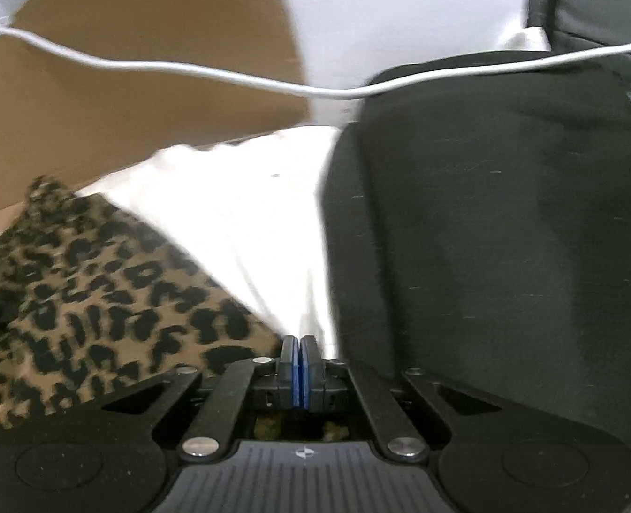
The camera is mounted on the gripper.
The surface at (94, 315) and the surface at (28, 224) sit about 0.127 meters from each other.
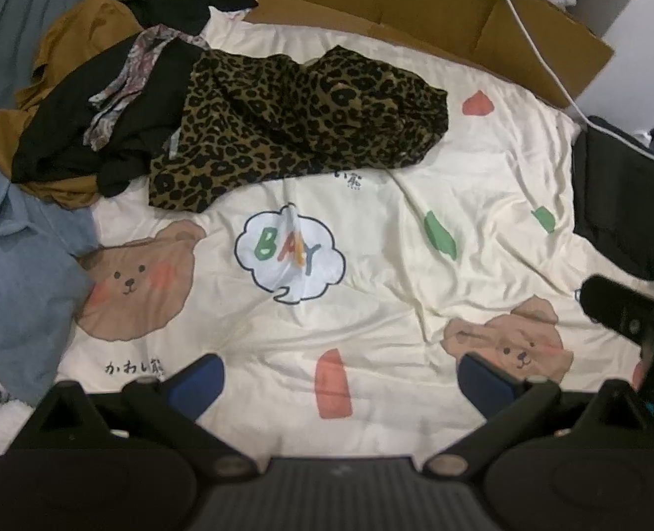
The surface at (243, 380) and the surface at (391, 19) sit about 0.727 meters from each other.
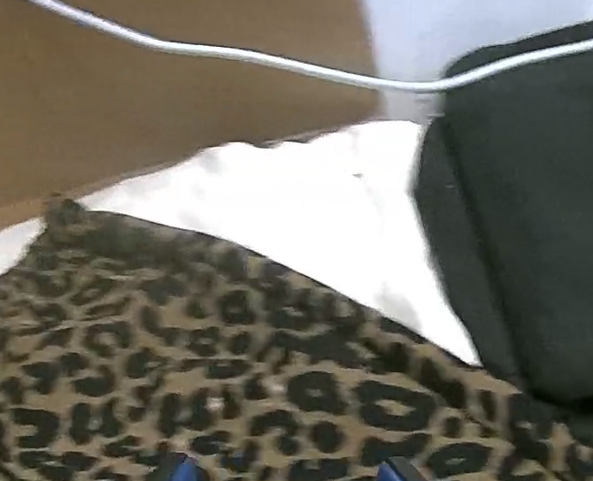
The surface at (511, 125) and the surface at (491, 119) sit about 0.013 meters from each other.
